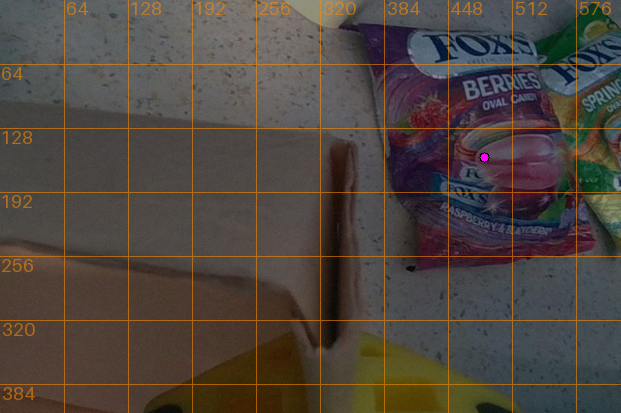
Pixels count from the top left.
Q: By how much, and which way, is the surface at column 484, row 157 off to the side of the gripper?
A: right: 8.7 centimeters
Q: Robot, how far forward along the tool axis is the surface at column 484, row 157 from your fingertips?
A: approximately 15.7 centimeters
